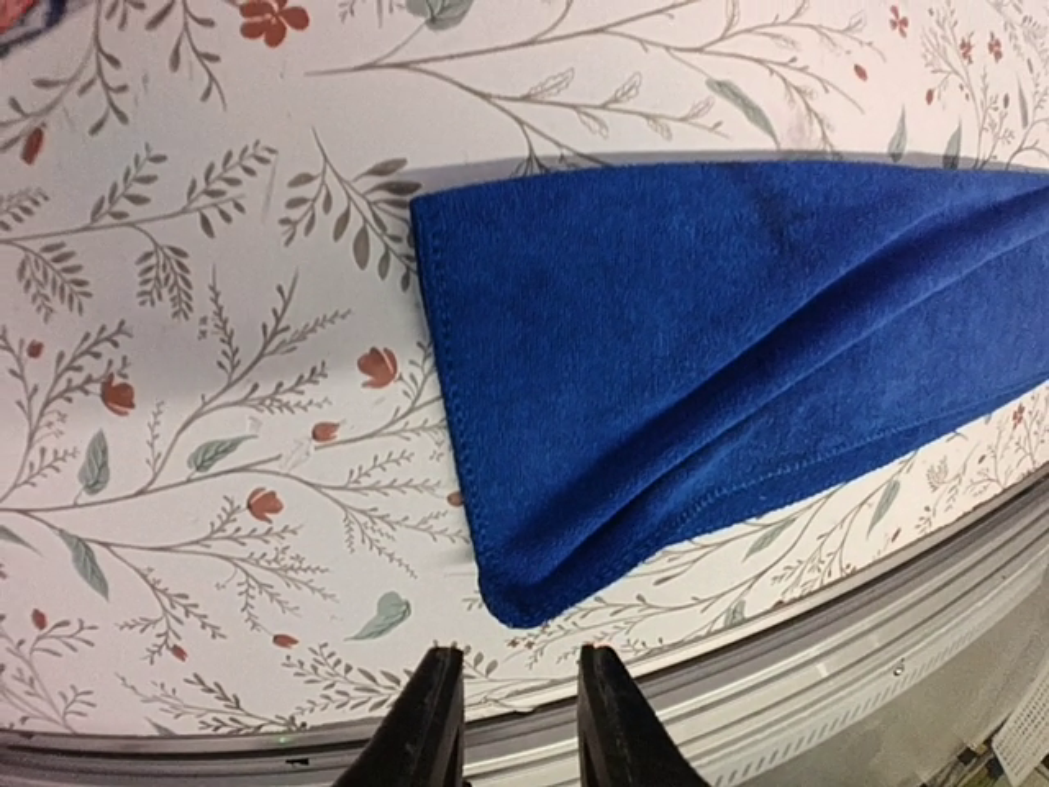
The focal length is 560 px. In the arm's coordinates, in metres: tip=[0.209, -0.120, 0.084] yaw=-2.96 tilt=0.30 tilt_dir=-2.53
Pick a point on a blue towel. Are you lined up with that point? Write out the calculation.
Blue towel: pixel (682, 348)
Where the gripper would land: (449, 472)
Offset right in the image: about 0.076 m
Offset up in the image: about 0.034 m
Image right, in the arm's axes = (cos(yaw), sin(yaw)) = (cos(-2.96), sin(-2.96)) = (-0.984, -0.181)
Image up, in the arm's axes = (-sin(yaw), cos(yaw)) = (0.181, -0.984)
Move = offset right * image right + offset up * image up = 0.076 * (-0.984, -0.181) + 0.034 * (0.181, -0.984) = (-0.069, -0.047) m
Goal = tip + move = (0.209, -0.120) + (-0.069, -0.047) = (0.140, -0.167) m
Distance to move = sqrt((-0.069)^2 + (-0.047)^2) = 0.083 m
Lined up (within 0.02 m)? 0.083 >= 0.02, so no
